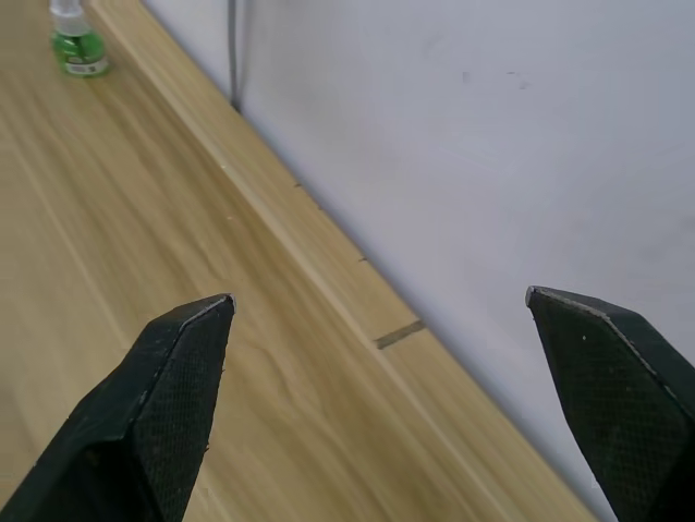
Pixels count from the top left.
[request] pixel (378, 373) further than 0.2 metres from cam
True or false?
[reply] True.
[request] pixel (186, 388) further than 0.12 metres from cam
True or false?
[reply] False.
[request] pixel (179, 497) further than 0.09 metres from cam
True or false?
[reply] False.
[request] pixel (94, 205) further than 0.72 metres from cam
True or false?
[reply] False.
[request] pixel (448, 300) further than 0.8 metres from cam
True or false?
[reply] False.
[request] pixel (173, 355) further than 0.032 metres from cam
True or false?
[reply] True.
